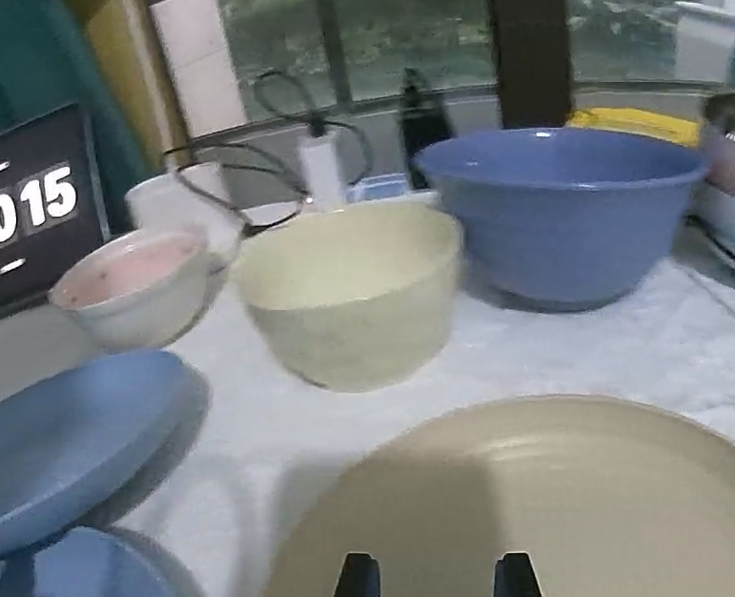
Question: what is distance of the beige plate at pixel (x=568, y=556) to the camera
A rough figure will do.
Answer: ~19cm.

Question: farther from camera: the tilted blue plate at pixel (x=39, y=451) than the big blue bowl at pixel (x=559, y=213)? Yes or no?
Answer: Yes.

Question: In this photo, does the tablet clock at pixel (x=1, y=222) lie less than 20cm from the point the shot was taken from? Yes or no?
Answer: No.

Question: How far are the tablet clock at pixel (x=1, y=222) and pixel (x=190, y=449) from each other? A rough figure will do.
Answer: ~38cm.

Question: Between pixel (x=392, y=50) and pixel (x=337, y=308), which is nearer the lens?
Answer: Pixel (x=337, y=308).

